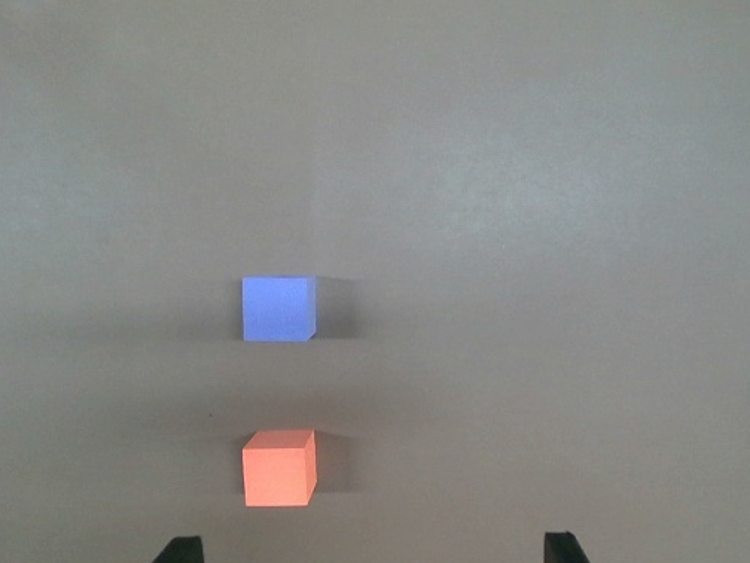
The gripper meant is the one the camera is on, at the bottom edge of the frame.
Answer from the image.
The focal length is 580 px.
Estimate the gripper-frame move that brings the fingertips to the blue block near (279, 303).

Left 4.4 inches, up 1.8 inches, forward 15.2 inches.

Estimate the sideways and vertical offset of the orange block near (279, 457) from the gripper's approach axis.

Left 4.6 inches, down 4.3 inches.

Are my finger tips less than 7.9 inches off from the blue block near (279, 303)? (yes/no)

no

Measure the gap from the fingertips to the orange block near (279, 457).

Roughly 16.8 inches.

